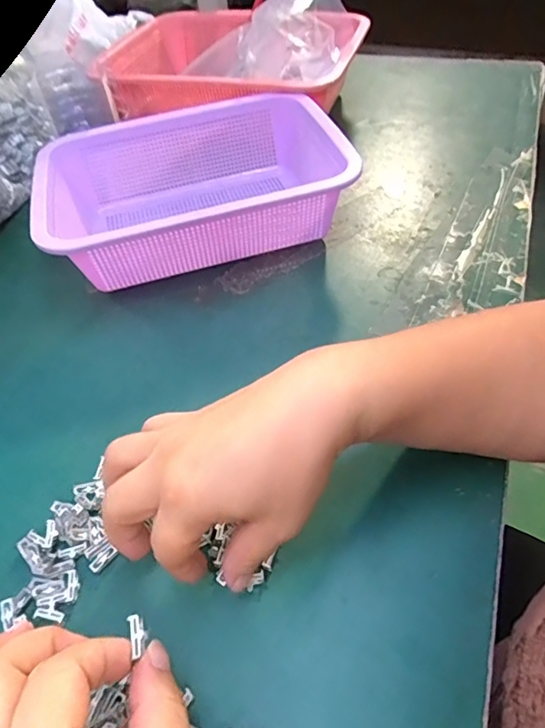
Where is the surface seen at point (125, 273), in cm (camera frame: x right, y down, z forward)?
(-12.4, -7.5, 40.8)

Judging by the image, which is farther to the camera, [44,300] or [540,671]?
[44,300]

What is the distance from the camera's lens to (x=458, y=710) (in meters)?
0.22

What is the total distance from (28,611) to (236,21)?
0.69 m

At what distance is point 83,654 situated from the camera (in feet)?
0.58

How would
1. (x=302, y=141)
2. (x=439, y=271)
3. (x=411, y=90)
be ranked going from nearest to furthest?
(x=439, y=271) → (x=302, y=141) → (x=411, y=90)

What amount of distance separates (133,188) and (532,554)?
559 millimetres

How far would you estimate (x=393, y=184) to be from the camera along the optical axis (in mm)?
493

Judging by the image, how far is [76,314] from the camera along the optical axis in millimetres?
413

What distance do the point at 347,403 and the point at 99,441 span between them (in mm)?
198

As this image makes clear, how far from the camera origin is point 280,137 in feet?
1.63

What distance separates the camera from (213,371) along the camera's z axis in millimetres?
364

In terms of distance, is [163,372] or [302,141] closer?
[163,372]

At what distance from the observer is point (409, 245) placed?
43.2 cm

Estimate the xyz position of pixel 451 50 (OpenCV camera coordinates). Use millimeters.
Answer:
(670, -1175, 1827)

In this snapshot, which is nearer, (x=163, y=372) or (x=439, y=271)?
(x=163, y=372)

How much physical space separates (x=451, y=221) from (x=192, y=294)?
245 mm

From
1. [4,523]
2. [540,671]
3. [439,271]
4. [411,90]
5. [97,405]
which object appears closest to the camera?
[540,671]

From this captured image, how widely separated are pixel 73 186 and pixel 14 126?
0.427 feet

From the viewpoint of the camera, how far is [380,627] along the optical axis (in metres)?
0.24

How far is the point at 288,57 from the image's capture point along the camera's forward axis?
52.5cm

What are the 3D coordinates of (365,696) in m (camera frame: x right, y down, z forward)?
(0.043, 0.154, 0.226)

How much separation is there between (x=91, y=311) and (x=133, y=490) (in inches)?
9.06
